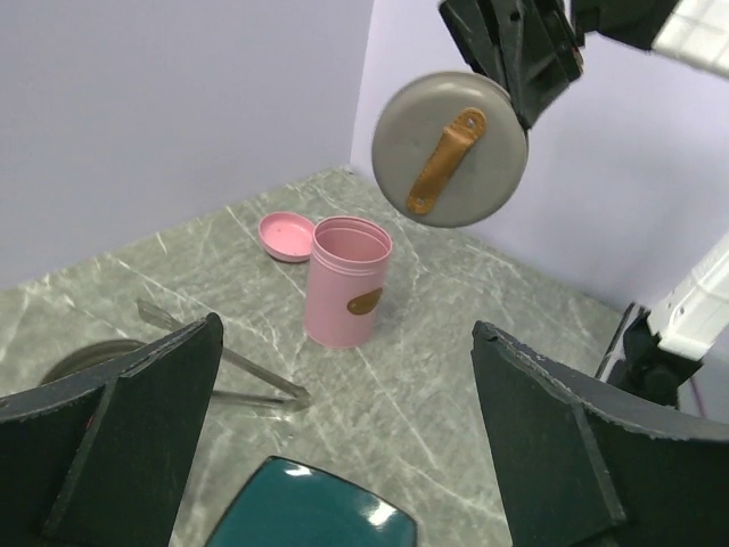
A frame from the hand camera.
Between the round grey lid at (450, 149) and the pink tub at (347, 284), my fingertips are closest to the round grey lid.
The estimated depth of the teal plate at (309, 514) from the camera is 17 in.
The side offset from the fingertips to the teal plate at (309, 514) works out to 2 in to the left.
